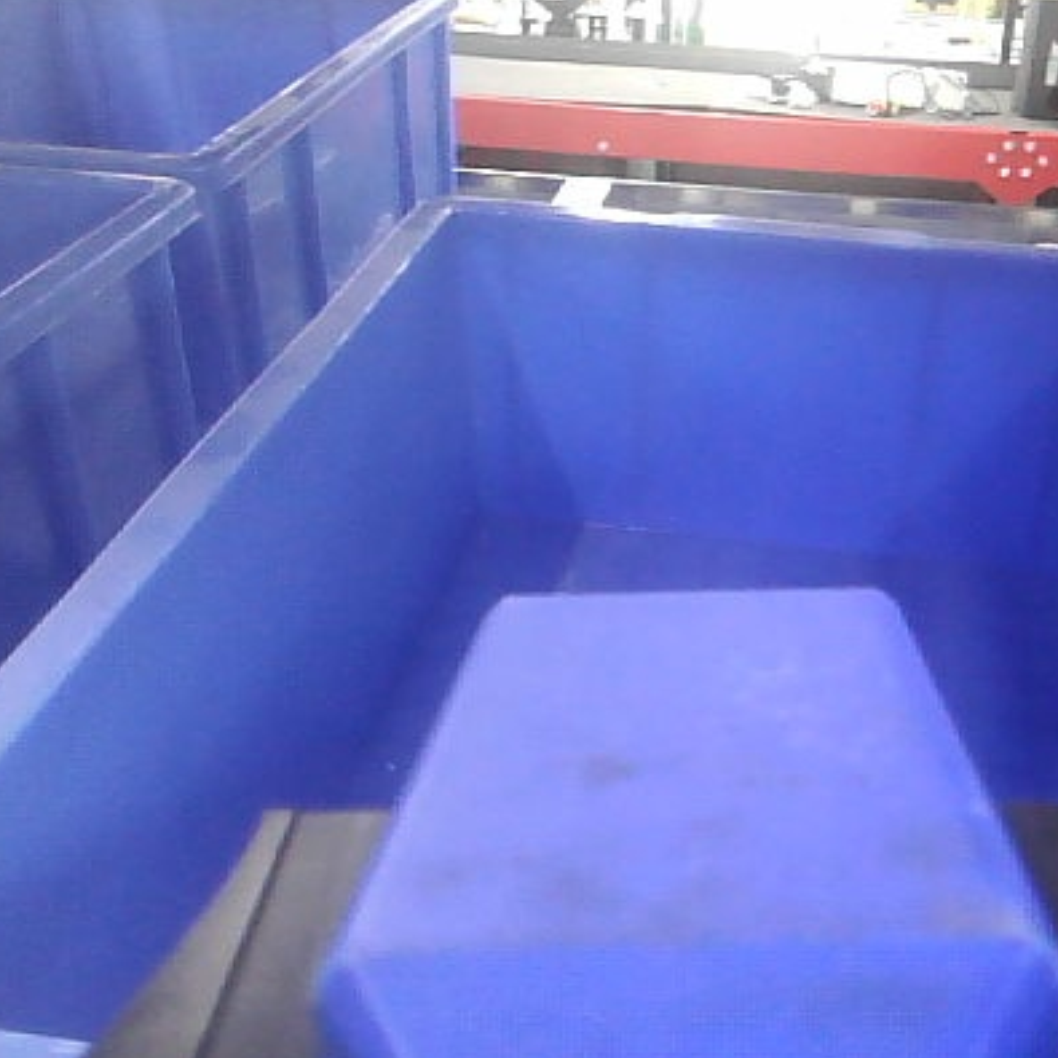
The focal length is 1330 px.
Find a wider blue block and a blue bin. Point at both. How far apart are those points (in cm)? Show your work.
Wider blue block: at (700, 954), depth: about 6.9 cm
Blue bin: at (290, 92), depth: about 76.8 cm
Offset in the image plane: about 36.0 cm
Depth offset = 76.8 - 6.9 = 69.9 cm
Distance = sqrt(offset in the image plane^2 + depth offset^2) = sqrt(36.0^2 + 69.9^2) = 78.6 cm
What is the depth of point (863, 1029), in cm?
6.6
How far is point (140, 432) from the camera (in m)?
0.621
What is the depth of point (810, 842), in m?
0.077
